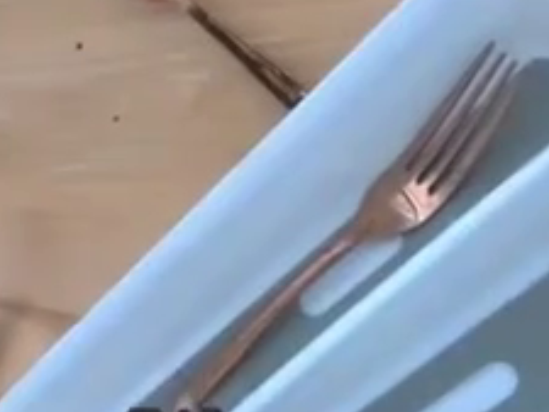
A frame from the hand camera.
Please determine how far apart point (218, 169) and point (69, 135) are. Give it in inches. 4 in
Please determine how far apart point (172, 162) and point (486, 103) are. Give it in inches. 5 in
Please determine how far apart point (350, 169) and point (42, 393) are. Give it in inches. 6 in
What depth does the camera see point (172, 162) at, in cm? 35 cm
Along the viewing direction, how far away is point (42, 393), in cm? 30 cm
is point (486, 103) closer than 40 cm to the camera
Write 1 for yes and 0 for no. 1
